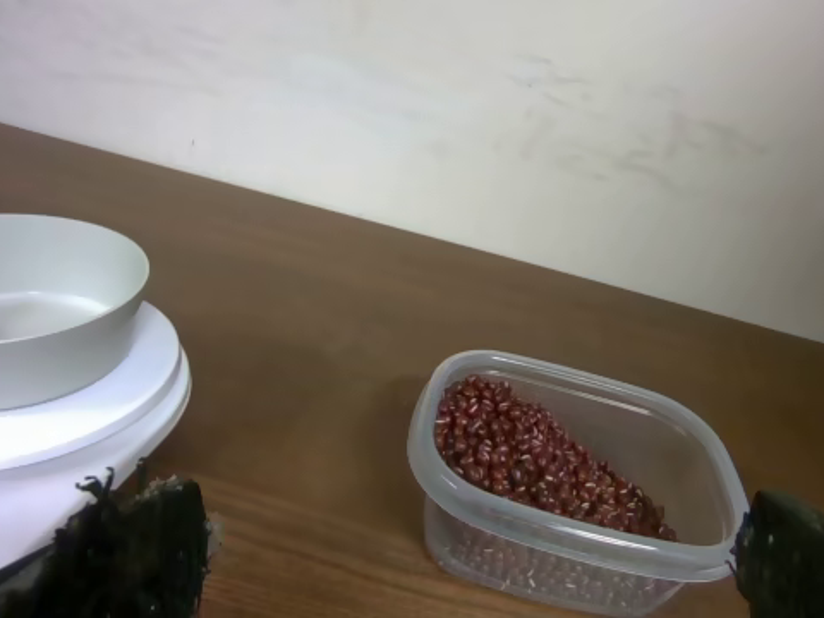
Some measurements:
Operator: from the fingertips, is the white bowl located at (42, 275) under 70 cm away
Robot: Yes.
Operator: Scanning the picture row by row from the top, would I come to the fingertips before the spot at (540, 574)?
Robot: Yes.
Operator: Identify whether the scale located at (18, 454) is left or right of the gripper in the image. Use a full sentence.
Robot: Compared with the jaws, the scale located at (18, 454) is off to the left.
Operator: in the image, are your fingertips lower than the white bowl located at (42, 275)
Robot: Yes.
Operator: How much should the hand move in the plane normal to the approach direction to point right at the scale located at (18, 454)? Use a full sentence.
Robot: To line the gripper up with the scale located at (18, 454) in its own frame, it should move 19.8 cm left and 8.3 cm down.
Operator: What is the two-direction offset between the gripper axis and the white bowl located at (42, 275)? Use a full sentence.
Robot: In the gripper's own frame, pointing the fingers straight at the white bowl located at (42, 275) calls for a shift of 24.6 cm left and 4.0 cm down.
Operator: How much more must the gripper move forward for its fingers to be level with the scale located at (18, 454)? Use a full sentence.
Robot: Depth-wise, along the approach, the scale located at (18, 454) lies in front of the fingers by 11.4 cm.
